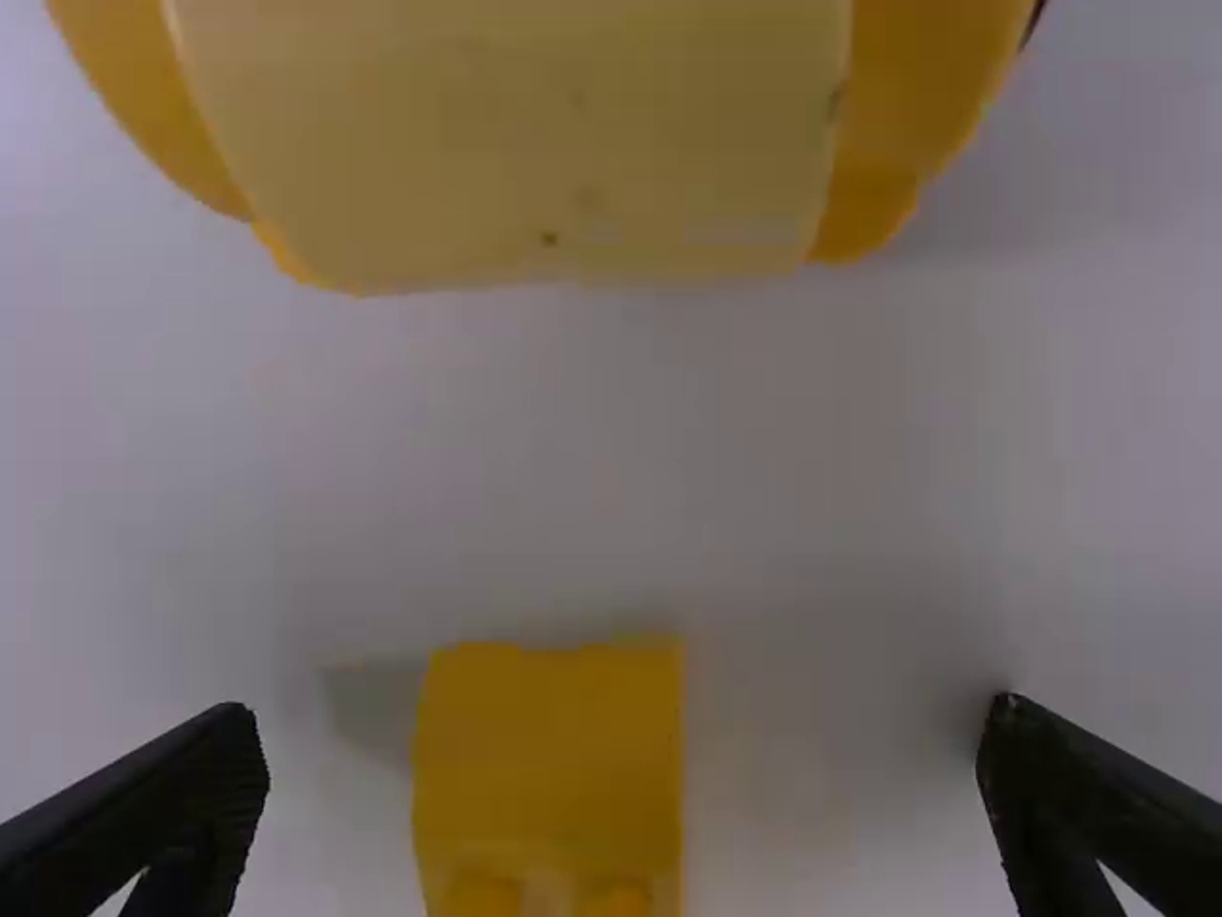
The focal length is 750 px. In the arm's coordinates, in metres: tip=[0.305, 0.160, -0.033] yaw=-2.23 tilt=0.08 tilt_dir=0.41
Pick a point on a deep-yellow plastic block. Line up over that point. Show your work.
Deep-yellow plastic block: at (548, 774)
Going straight down, the gripper lands at: (618, 742)
Offset right in the image ≈ -0.007 m
Offset up in the image ≈ 0.006 m, ignoring height (the point only appears below the landing spot because of the viewpoint)
Image right, in the arm's axes = (cos(yaw), sin(yaw)) = (cos(-2.23), sin(-2.23)) = (-0.612, -0.790)
Image up, in the arm's axes = (-sin(yaw), cos(yaw)) = (0.790, -0.612)
Move = offset right × image right + offset up × image up = -0.007 × (-0.612, -0.790) + 0.006 × (0.790, -0.612) = (0.009, 0.002) m
Target = tip + move = (0.305, 0.160) + (0.009, 0.002) = (0.314, 0.162) m
Length of the move = √(0.009² + 0.002²) = 0.009 m
Already lined up (within 0.02 m)? 0.009 < 0.02, so yes
